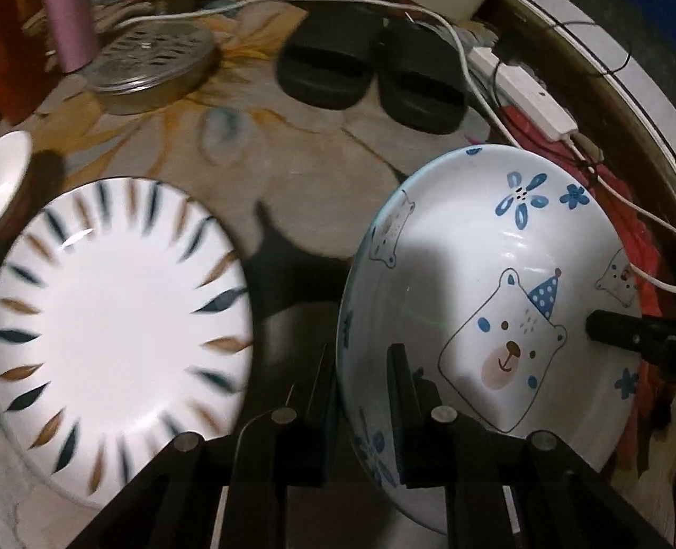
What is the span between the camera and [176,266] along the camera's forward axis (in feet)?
0.61

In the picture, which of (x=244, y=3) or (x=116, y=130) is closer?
(x=116, y=130)

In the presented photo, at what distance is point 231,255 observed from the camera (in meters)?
0.17

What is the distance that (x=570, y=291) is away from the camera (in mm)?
156

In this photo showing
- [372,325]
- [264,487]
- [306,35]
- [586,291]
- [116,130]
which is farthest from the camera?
[306,35]

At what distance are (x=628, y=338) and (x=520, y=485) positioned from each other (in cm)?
12.8

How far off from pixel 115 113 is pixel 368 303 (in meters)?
0.29

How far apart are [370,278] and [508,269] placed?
82 mm

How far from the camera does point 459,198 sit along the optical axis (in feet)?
0.48

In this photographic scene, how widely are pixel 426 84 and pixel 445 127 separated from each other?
49 millimetres

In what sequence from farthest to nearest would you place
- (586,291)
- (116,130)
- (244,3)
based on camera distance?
(244,3) → (116,130) → (586,291)

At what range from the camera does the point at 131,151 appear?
0.22 metres

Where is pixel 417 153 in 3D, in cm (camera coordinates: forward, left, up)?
(27.2, -7.0, 10.9)

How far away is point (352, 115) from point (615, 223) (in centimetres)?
37.3

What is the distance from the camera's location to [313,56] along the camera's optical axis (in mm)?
265

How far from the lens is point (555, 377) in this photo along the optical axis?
145 mm

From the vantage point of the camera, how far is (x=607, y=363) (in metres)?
0.14

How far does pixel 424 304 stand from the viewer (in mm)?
140

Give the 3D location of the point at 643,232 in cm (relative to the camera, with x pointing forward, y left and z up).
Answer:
(33.9, -47.6, 6.6)

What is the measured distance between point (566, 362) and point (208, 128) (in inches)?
12.13

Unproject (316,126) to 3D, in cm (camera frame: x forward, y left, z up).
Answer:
(26.1, 2.1, 12.7)

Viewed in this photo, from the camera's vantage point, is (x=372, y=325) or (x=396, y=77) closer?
(x=372, y=325)

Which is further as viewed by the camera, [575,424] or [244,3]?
[244,3]
